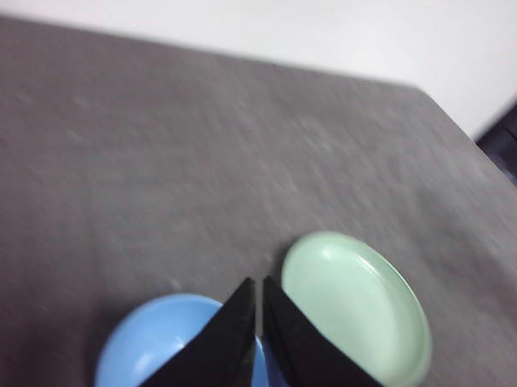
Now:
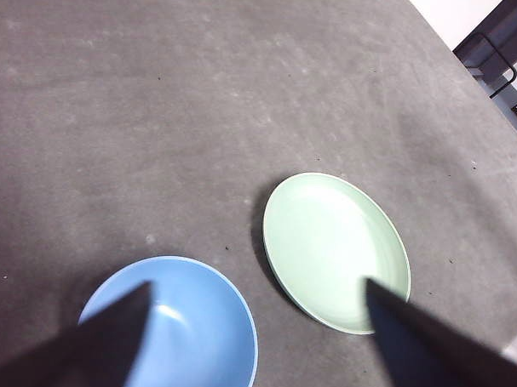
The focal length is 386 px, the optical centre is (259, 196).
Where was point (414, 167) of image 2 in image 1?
[435, 240]
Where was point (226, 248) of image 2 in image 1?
hidden
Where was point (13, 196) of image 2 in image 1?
[63, 236]
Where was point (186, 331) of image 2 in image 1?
hidden
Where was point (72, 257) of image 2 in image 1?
[106, 293]
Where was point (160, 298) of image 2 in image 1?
[180, 338]
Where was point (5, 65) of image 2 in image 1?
[71, 132]
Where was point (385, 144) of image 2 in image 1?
[405, 216]
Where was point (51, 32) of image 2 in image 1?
[111, 109]
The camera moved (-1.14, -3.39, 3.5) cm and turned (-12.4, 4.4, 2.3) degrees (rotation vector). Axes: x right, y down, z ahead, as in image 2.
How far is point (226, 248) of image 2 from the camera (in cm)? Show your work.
Match in image 1: hidden, so can't triangulate
Depth ≈ 40.9 cm
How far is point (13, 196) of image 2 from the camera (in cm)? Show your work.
Match in image 1: (63, 236)
Lens distortion: small
Corrected for the turn = (63, 236) rotated by (12.4, -4.4, -2.3) degrees = (24, 161)
Disparity in y = 161 − 196 = -35 px
Pixels from centre = 161 − 196 = -35 px
Depth = (focal length × move down − pixels from centre × move ahead) / disparity = (386 × (-3.39) − (-35) × 3.5) / (-35) = (-1308.54 − (-122.5)) / (-35) = -1186.04 / (-35) = 33.9 cm
